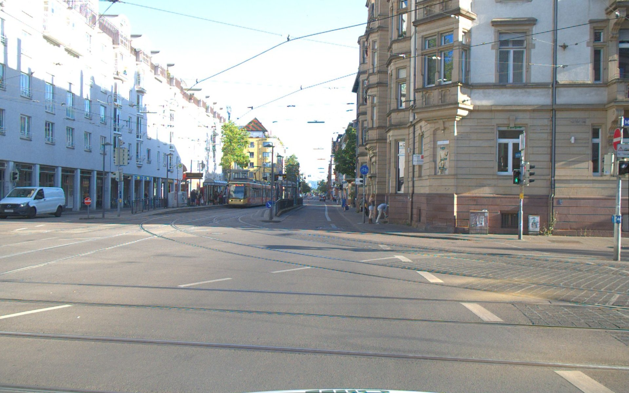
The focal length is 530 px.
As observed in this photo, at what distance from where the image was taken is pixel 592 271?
1170cm

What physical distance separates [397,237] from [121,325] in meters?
15.4

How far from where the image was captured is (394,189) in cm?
3110

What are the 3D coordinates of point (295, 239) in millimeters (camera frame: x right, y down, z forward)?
(-829, 1531, 18466)

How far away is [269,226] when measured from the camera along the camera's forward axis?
82.1 feet

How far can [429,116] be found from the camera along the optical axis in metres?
24.6

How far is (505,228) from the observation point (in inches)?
933

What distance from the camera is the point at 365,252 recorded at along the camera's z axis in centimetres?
1441

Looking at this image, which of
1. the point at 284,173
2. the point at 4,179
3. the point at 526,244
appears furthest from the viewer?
the point at 284,173

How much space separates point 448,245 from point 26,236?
1387 cm

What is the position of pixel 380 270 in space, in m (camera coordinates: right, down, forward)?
(1.29, 1.55, 11.16)

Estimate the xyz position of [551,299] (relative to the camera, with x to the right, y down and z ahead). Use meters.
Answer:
(3.62, 1.58, 8.26)

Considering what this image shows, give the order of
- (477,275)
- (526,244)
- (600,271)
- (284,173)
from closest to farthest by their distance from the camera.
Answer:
(477,275), (600,271), (526,244), (284,173)

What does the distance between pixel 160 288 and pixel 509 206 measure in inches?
739

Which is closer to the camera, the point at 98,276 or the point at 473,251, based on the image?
the point at 98,276

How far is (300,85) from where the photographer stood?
20496mm

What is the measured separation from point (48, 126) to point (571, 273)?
39142 mm

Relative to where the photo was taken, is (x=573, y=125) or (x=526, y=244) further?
(x=573, y=125)

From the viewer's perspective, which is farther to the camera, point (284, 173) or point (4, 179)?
point (284, 173)

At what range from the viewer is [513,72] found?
23.9m

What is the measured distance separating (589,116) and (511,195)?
15.5ft

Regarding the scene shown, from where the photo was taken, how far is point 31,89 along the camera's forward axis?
123 ft

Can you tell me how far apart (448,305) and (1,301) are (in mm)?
6261
